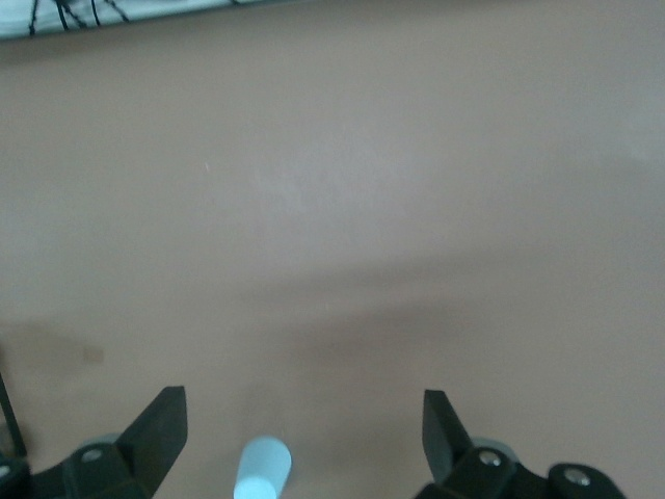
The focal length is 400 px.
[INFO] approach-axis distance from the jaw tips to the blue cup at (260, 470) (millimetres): 343
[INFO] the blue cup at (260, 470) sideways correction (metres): left: 0.09
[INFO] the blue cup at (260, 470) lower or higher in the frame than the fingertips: lower
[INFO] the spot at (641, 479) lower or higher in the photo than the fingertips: lower
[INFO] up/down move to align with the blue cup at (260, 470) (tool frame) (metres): down: 0.28
